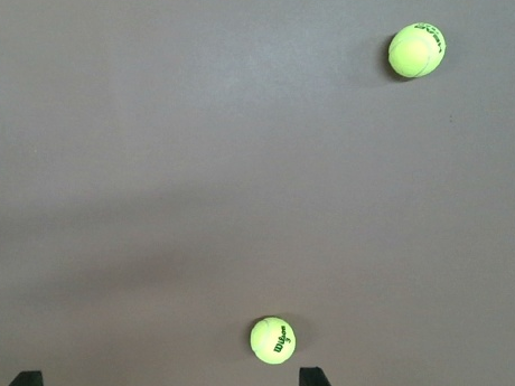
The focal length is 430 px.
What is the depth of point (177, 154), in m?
0.641
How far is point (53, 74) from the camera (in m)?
0.620
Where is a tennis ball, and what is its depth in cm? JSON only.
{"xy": [418, 47], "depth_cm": 54.3}
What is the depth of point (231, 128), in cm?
63.0
